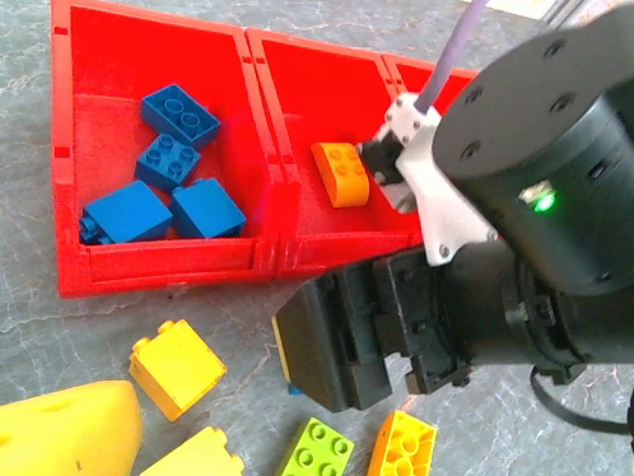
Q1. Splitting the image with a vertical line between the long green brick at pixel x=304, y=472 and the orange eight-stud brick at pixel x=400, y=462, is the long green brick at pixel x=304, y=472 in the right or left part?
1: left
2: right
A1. 1

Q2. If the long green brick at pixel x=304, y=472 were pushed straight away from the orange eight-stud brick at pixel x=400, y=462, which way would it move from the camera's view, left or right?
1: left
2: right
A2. 1

